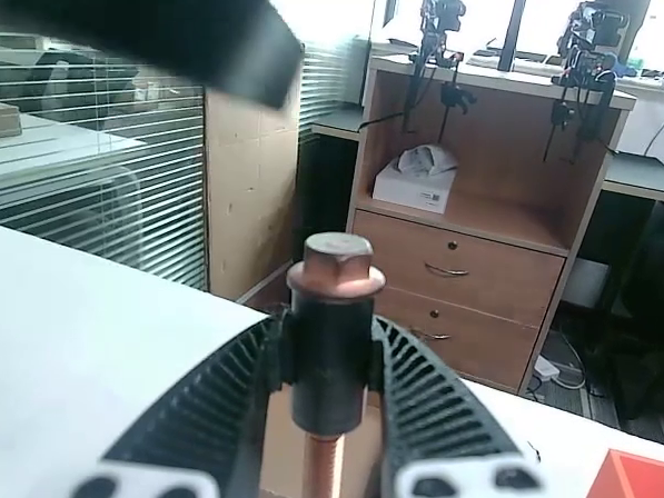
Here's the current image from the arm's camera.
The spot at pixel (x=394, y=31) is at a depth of 1.821 m.
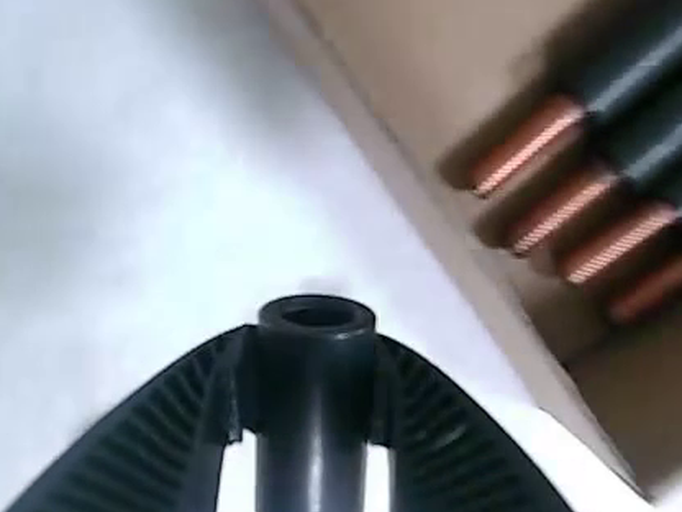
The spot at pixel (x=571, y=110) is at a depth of 0.176 m.
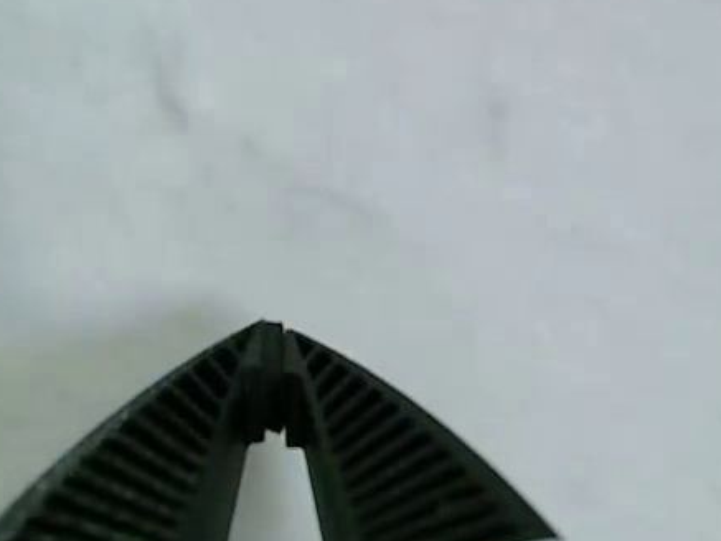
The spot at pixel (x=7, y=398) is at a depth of 0.139 m.
